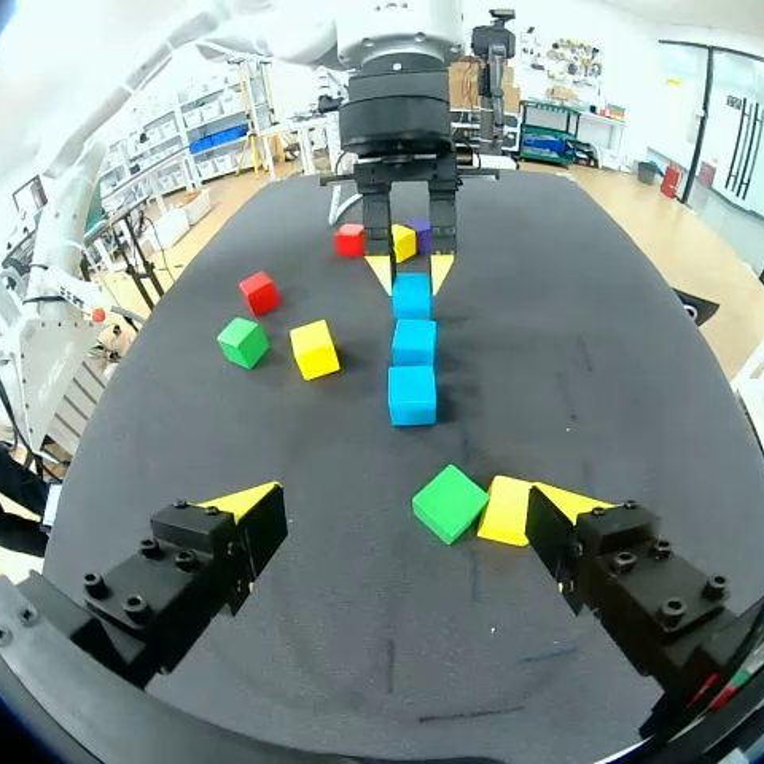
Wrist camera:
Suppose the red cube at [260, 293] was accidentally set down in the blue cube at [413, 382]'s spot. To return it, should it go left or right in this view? left
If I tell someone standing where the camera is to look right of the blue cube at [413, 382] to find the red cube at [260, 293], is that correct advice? no
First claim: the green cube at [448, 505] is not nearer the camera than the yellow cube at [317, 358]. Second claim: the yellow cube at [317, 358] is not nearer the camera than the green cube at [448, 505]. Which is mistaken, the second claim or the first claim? the first claim
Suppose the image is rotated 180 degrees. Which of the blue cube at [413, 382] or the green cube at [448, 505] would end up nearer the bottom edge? the blue cube
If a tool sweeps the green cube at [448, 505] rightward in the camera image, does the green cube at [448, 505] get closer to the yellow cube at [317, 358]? no
